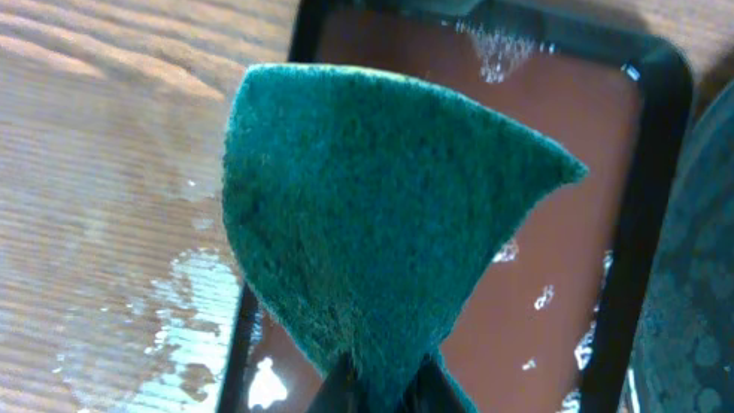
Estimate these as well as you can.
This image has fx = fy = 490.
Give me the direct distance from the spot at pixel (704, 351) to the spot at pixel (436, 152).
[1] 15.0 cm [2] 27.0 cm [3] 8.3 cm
2
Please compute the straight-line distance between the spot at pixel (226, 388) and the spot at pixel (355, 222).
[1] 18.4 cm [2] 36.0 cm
1
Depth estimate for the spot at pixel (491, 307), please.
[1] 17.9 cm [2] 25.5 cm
2
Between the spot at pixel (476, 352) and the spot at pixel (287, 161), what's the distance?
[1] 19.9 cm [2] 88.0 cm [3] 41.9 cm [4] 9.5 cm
1
